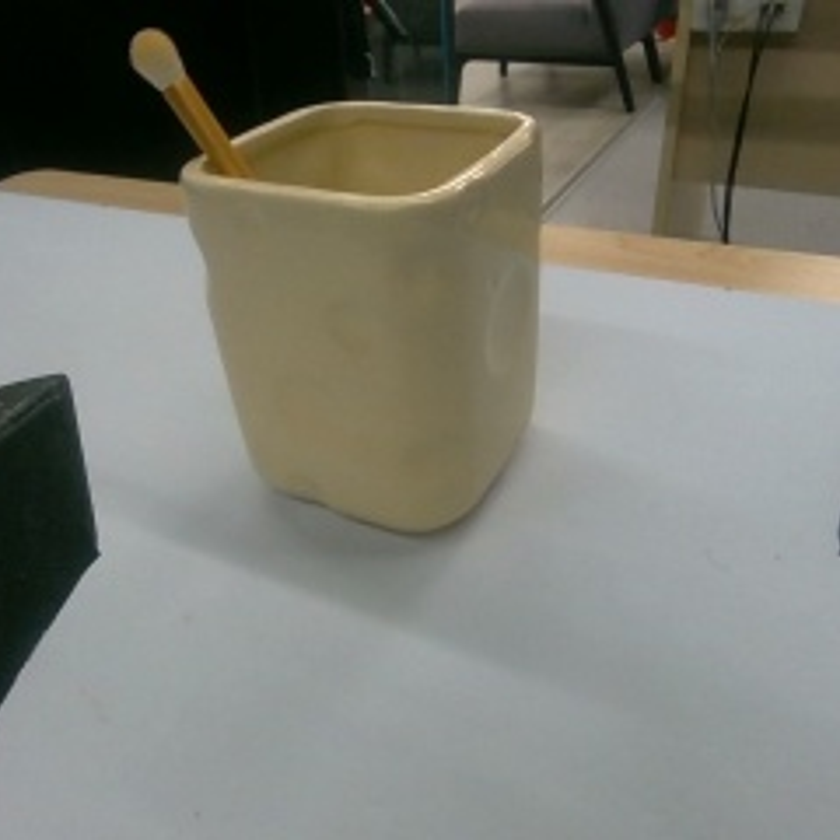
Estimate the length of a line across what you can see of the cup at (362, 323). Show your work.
True size ≈ 13.6 cm
Opposite edges: (362, 103), (362, 519)
Size in pixels = 519 - 103 = 416 px
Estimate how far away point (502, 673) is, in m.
0.198
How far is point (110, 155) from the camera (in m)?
1.462
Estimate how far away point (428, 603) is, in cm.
21.9
